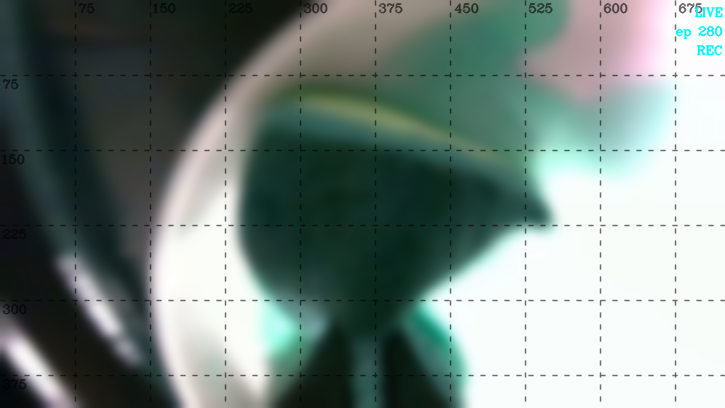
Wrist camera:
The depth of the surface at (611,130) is 8.8 centimetres.
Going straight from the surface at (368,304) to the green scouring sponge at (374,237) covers 1.5 centimetres.
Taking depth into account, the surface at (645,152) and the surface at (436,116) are 5.2 centimetres apart.
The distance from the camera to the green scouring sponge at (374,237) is 8.3 centimetres.
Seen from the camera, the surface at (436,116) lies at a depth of 8.7 centimetres.
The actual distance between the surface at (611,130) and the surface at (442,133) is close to 4.1 centimetres.
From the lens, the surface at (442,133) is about 8.8 centimetres away.
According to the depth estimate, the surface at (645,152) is 8.9 centimetres from the camera.
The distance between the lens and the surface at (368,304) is 8.2 centimetres.
